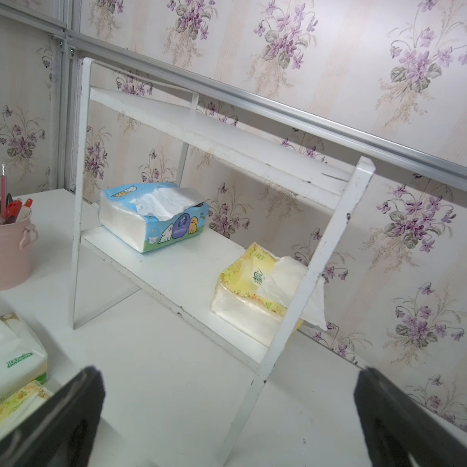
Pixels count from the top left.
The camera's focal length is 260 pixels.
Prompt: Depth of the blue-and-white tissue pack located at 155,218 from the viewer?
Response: 344 mm

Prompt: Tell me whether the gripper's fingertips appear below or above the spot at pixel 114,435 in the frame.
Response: above

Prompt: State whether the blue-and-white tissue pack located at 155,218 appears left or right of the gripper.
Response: left

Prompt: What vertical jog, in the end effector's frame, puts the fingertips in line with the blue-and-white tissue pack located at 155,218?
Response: down by 51 mm

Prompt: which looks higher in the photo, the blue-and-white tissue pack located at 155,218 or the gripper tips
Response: the blue-and-white tissue pack located at 155,218

